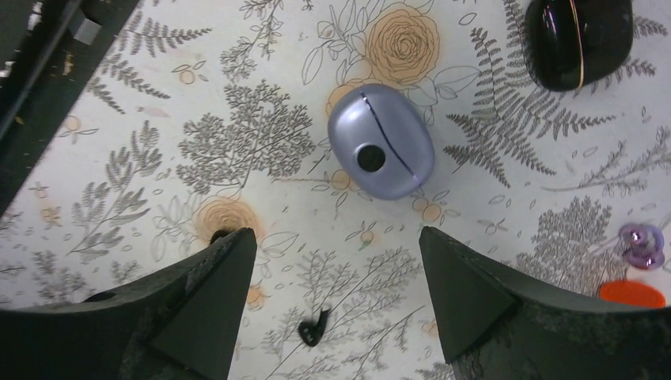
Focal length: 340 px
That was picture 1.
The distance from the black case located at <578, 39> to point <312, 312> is 0.22m.
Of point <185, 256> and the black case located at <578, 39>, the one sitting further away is point <185, 256>.
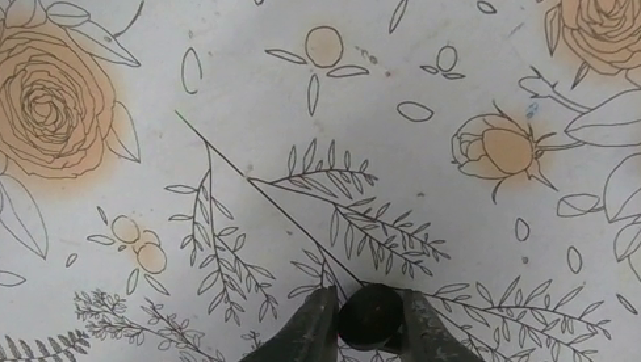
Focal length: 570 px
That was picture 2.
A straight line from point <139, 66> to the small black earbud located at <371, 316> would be 0.08m long.
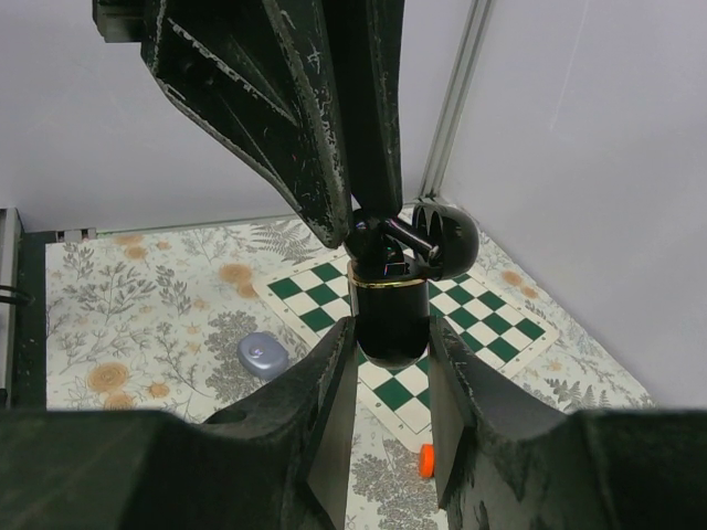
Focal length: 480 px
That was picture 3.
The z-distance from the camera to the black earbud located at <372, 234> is 0.14m.
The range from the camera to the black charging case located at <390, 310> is 0.14m.
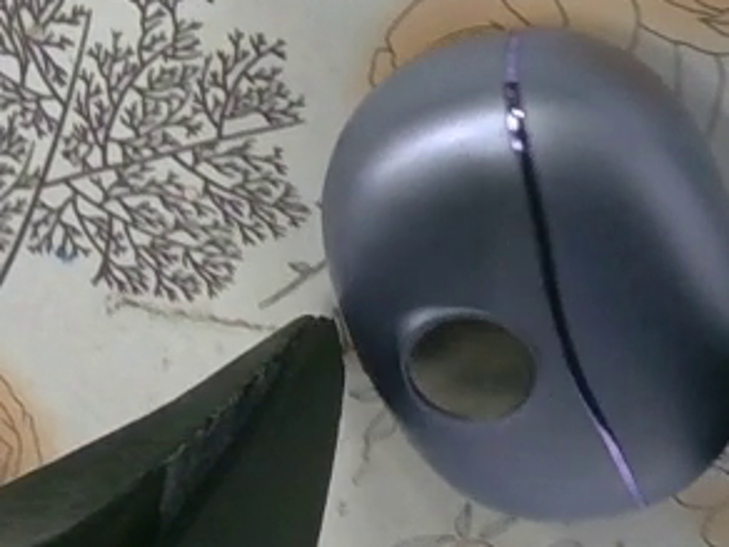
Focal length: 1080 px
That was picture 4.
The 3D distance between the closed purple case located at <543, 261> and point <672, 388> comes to 0.02m.
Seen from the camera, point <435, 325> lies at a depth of 0.12m.
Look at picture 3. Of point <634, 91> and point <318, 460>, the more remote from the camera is point <634, 91>.
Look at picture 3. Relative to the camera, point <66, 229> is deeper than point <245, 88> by 0.64m.
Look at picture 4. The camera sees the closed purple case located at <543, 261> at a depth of 0.11m.
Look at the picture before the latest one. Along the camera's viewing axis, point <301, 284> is 0.70m out.
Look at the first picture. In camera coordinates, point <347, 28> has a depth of 0.18m.
